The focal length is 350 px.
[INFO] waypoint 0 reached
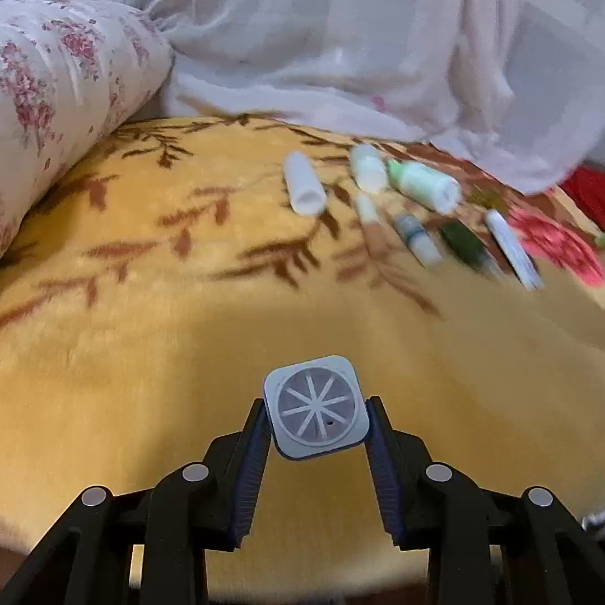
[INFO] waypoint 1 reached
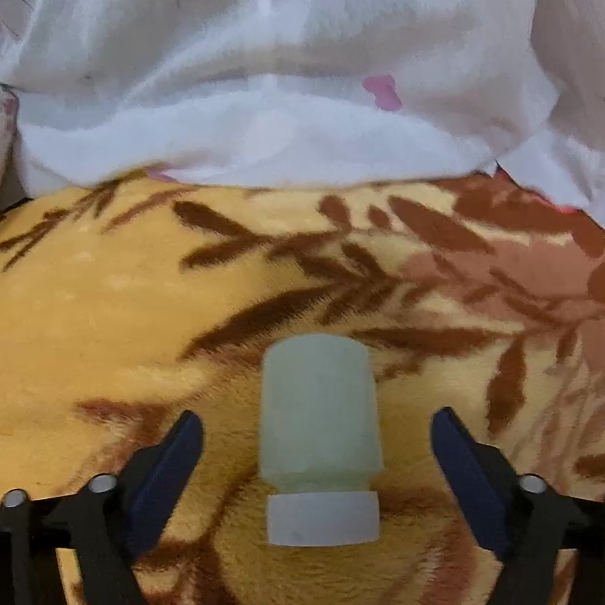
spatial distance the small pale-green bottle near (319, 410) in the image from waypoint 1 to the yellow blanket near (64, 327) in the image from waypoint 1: 6.5 inches.
